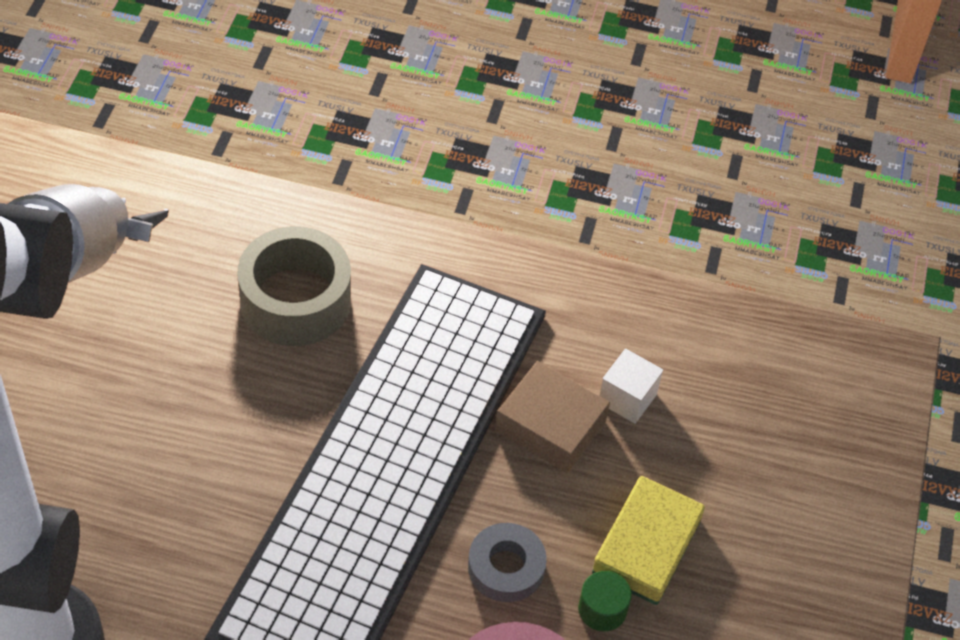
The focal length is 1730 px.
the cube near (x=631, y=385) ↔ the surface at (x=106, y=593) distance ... 0.5 meters
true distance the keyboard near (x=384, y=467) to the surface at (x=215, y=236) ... 0.3 meters
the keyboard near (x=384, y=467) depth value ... 1.5 meters
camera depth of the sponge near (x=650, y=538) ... 1.5 meters
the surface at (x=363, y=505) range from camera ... 1.5 meters
